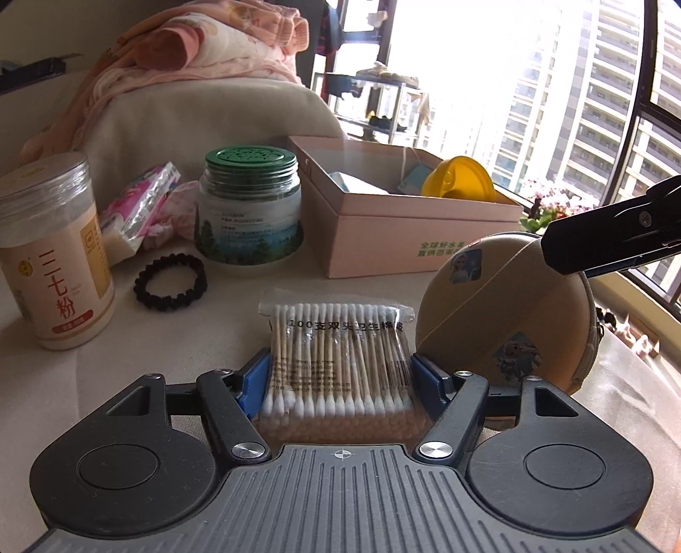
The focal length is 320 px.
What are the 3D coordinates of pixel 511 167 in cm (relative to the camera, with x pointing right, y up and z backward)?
(117.5, 78.2, -187.5)

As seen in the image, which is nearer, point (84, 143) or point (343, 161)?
point (84, 143)

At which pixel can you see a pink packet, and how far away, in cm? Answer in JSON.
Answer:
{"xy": [136, 213], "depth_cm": 18.9}

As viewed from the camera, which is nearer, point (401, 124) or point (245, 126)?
point (245, 126)

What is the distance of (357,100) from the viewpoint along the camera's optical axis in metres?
2.383

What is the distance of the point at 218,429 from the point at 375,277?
0.618 feet

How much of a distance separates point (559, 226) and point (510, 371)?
5.9 centimetres

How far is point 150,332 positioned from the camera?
160mm

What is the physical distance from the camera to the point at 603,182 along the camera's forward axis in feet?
4.495

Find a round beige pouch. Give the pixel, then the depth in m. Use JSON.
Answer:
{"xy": [506, 315], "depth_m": 0.110}

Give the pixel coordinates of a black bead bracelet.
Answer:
(170, 283)

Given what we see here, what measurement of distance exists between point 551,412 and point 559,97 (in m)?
2.337

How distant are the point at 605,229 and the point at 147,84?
0.367m

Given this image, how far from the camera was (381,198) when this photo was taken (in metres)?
0.206

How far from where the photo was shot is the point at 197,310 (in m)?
0.183

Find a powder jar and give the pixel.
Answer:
(53, 255)

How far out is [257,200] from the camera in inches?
7.30

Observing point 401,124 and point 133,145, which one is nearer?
point 133,145

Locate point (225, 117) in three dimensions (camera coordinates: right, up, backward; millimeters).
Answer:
(-119, 167, -281)

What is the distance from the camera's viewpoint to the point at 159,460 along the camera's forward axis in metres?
0.052

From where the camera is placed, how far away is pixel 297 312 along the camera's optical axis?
0.148 metres

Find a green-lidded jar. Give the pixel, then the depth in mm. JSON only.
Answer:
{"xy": [251, 213], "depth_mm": 187}
